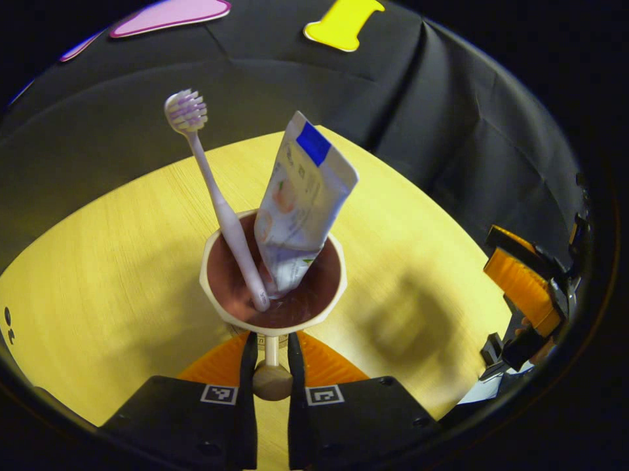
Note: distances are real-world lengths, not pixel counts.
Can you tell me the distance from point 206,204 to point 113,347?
272 millimetres

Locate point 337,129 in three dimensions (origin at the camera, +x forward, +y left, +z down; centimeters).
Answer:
(51.5, -7.6, -33.1)

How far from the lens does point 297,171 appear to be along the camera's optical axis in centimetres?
8.6

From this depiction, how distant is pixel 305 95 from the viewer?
1.084 ft

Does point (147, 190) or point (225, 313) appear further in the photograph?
point (147, 190)

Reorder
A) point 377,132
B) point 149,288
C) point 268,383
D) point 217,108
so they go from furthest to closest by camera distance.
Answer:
point 377,132 → point 217,108 → point 149,288 → point 268,383

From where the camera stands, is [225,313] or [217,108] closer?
[225,313]

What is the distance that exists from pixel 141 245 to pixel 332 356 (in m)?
0.278

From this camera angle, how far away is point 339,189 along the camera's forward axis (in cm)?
7.3

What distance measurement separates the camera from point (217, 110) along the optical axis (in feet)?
0.803

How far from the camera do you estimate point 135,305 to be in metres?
0.171

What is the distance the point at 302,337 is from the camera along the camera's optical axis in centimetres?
12.8

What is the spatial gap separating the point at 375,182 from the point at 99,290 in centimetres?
49.5

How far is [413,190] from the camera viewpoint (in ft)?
1.316

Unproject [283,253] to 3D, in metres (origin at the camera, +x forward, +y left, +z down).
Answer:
(0.105, 0.016, 0.010)

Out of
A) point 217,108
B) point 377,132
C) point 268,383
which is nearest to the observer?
point 268,383

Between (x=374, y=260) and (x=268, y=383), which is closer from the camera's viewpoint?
(x=268, y=383)

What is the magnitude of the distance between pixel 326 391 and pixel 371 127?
0.753m

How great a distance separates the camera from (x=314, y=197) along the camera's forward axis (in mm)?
83

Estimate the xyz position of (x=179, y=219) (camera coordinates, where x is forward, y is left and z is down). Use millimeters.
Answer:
(255, 191, -28)

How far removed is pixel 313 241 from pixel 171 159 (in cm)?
34.8

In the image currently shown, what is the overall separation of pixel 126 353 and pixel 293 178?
0.285 m

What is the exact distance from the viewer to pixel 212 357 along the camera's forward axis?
9.1 cm
